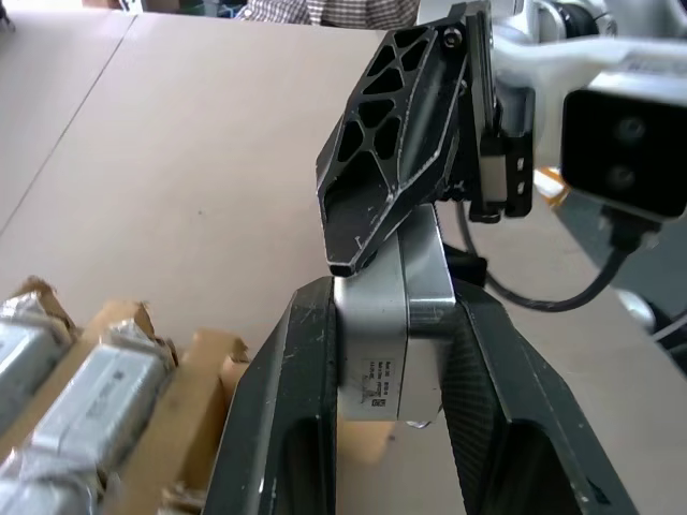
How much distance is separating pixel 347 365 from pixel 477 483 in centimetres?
3.0

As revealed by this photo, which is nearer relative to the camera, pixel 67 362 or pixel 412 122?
pixel 412 122

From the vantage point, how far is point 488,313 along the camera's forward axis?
7.6 centimetres

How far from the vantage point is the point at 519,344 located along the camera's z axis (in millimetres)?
69

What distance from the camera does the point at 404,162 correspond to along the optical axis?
0.281 feet

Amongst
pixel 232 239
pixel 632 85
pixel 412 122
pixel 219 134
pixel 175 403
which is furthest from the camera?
pixel 219 134

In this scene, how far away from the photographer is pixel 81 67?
0.38 metres

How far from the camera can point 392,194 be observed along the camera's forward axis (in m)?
0.09

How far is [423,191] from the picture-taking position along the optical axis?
0.290ft

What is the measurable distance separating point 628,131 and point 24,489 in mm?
200

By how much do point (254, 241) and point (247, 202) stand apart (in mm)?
37

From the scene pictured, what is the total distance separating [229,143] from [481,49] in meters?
0.25

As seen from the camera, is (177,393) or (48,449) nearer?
(48,449)

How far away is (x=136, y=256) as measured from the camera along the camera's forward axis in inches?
9.28

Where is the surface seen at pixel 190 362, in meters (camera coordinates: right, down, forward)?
(-0.060, 0.039, 0.166)

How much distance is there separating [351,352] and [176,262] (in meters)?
0.18

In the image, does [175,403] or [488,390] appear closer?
[488,390]

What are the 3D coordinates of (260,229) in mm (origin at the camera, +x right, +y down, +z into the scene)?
(-51, -21, 264)

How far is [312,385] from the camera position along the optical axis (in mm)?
63

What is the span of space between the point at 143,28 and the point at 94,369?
44.5 centimetres

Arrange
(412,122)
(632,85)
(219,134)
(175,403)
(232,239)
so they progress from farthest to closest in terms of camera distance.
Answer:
(219,134) → (232,239) → (175,403) → (632,85) → (412,122)

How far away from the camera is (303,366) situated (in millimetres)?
66

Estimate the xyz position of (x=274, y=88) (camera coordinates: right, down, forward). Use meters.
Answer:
(-0.063, -0.162, 0.392)
